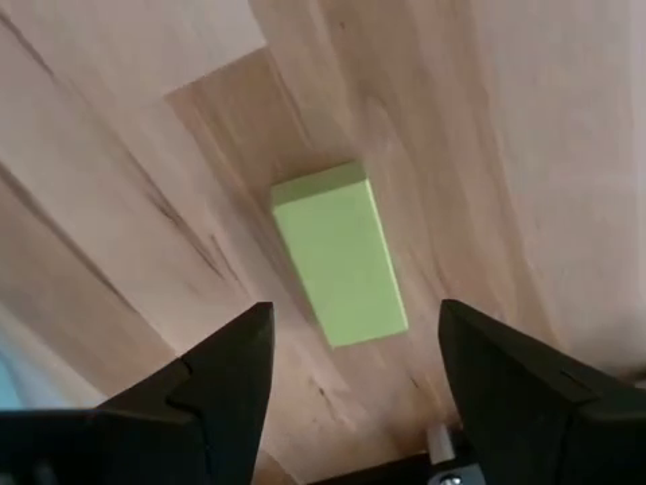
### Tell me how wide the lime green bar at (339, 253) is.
About 2.9 centimetres, judging by the image.

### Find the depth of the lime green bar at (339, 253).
Depth: 13.4 centimetres.

